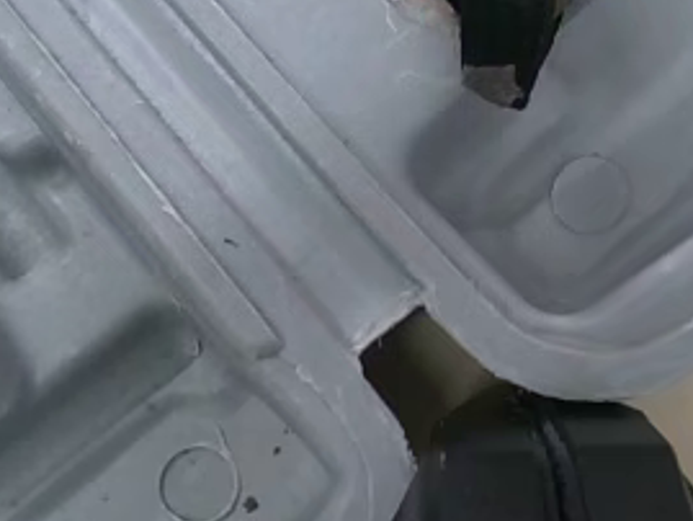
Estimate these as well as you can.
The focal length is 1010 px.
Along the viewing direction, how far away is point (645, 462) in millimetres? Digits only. 79
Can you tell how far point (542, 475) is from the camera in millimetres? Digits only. 79
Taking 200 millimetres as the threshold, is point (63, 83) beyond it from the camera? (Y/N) N
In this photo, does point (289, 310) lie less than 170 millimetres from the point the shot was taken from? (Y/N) Y
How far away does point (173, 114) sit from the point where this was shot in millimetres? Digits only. 94
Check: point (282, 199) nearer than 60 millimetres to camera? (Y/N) N
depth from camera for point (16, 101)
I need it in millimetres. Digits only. 100
